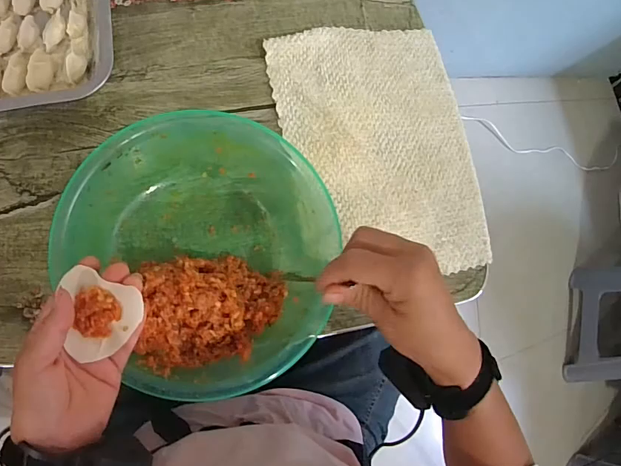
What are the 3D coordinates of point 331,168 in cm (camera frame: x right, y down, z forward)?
(2.2, -6.3, 46.0)

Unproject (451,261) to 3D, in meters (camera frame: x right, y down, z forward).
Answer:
(0.160, 0.034, 0.493)

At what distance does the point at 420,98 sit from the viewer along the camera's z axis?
0.51m

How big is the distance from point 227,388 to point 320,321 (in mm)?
91

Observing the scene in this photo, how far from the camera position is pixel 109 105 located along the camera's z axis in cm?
41.8

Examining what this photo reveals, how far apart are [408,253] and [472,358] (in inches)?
3.91

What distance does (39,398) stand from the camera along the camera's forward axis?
0.24 metres

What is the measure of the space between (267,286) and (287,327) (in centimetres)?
4.8

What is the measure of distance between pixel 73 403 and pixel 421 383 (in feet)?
0.84

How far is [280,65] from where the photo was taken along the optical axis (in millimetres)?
467

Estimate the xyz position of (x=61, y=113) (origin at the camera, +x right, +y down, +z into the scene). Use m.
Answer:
(-0.251, -0.122, 0.402)

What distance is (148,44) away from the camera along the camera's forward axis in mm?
438

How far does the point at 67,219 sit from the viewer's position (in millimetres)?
325

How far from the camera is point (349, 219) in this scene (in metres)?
0.46

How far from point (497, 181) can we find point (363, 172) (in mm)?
1565

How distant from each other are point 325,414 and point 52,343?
12.75 inches

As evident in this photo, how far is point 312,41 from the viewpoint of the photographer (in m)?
0.48

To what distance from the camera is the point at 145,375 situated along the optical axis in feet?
1.08
